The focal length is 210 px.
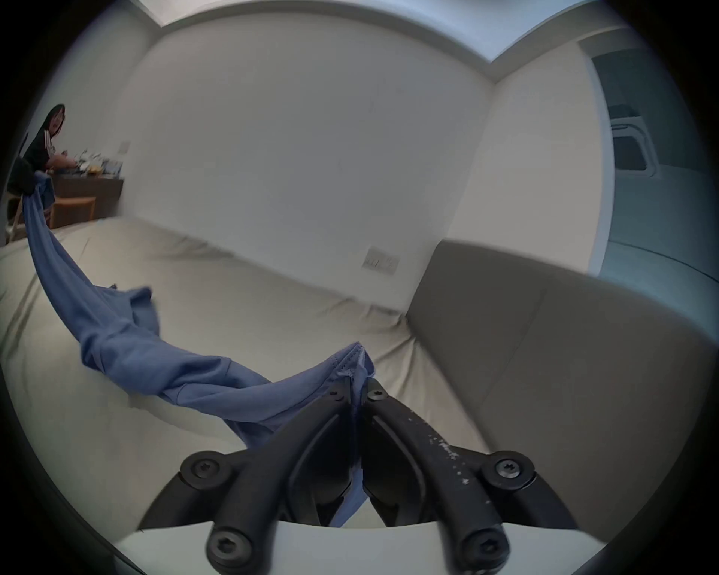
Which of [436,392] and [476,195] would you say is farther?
[476,195]

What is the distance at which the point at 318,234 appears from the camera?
104.6cm

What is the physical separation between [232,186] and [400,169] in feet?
2.946

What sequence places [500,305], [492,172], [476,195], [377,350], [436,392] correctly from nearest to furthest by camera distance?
[500,305], [436,392], [377,350], [492,172], [476,195]

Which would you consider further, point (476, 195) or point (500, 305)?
point (476, 195)

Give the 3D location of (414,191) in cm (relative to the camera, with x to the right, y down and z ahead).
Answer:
(29.1, -51.0, 102.8)

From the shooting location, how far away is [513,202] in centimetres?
64.6

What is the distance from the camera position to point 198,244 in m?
0.932

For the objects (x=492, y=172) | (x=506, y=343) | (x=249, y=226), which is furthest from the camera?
(x=249, y=226)

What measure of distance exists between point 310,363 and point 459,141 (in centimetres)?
134.2

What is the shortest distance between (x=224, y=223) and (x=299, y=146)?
57.3 cm

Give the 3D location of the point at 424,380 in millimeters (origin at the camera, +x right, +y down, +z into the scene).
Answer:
(206, 295, 621)

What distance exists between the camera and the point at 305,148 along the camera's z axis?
912 mm

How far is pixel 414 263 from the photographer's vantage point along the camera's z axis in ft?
3.725

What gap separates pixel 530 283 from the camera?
0.438m

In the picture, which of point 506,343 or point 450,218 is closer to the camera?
point 506,343

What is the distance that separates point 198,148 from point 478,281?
5.121 ft

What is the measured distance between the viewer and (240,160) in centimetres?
88.4

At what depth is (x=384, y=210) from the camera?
1.043 m

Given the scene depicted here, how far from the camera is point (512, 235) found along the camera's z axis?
24.52 inches

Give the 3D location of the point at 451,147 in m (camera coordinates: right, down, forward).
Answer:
(0.523, -0.802, 0.968)

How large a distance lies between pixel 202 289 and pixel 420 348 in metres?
0.867

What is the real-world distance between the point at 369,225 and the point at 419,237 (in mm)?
277
